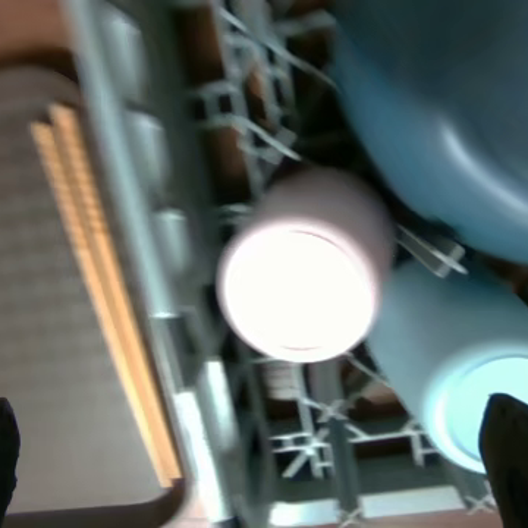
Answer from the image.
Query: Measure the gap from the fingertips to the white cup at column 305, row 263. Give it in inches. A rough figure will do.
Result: 3
